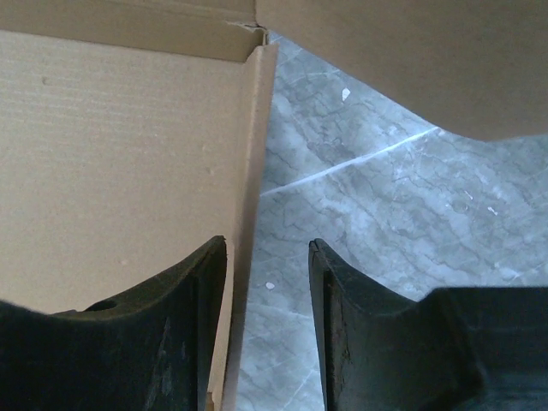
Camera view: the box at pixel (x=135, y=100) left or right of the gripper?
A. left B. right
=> A
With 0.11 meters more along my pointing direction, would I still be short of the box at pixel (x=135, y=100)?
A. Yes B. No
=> B
